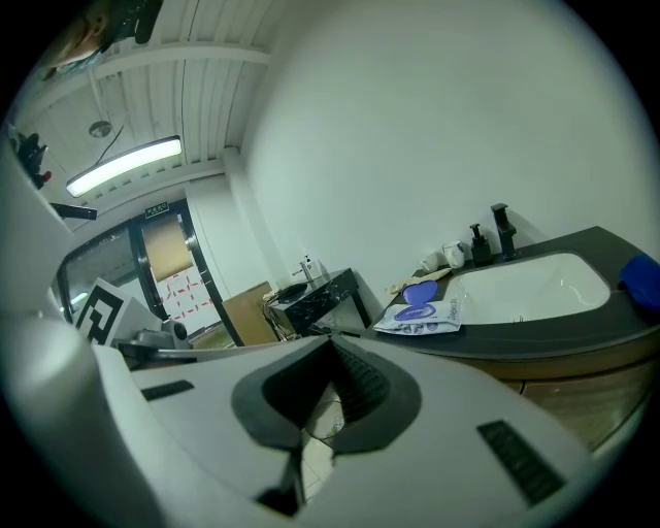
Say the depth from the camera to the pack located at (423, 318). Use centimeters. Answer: approximately 31.8 centimeters
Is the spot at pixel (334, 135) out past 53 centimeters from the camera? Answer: yes
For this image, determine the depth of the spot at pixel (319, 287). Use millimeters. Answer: approximately 852 millimeters
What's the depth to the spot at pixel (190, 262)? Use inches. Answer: approximately 65.8 inches
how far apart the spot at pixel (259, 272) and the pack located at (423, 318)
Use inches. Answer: approximately 77.1 inches
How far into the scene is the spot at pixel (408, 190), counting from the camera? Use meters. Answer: approximately 0.595 meters
